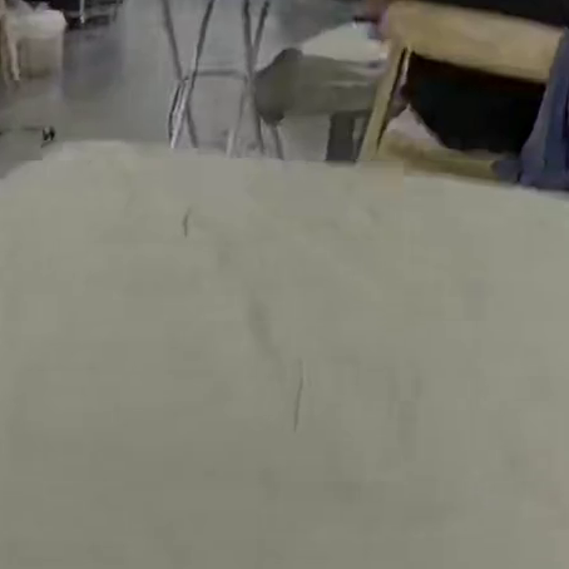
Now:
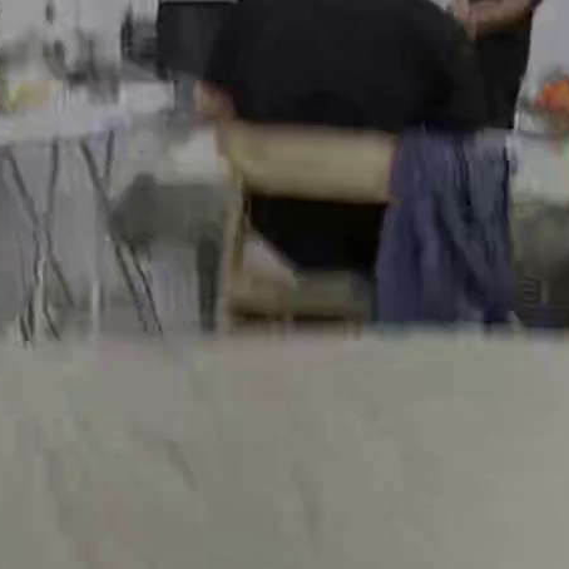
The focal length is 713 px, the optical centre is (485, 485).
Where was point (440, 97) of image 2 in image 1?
out of view
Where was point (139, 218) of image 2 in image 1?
[278, 90]
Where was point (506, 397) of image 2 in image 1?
out of view
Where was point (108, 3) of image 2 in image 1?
out of view
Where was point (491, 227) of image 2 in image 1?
out of view
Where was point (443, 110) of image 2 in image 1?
out of view
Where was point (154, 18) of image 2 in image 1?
out of view
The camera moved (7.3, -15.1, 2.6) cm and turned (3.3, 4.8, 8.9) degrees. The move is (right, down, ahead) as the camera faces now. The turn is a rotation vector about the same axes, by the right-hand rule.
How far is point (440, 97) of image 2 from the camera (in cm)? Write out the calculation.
Match in image 1: out of view, so can't triangulate
Depth ≈ 109.3 cm
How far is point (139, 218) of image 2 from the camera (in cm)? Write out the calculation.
Match in image 1: (278, 90)
Lens distortion: too large to triangulate
Depth ≈ 174.3 cm
